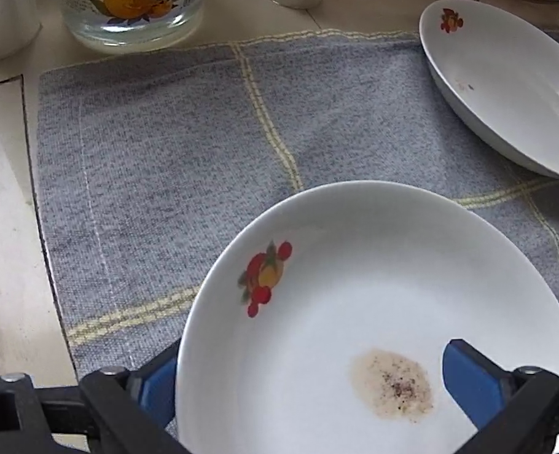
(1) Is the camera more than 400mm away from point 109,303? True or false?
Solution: False.
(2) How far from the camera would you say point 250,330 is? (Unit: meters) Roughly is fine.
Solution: Around 0.15m.
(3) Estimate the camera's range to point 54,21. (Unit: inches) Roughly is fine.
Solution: Around 10in.
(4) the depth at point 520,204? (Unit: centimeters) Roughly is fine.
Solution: Around 25cm.
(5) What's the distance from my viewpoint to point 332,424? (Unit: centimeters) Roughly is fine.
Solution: Around 15cm.
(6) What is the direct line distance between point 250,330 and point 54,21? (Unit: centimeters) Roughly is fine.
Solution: Around 25cm.
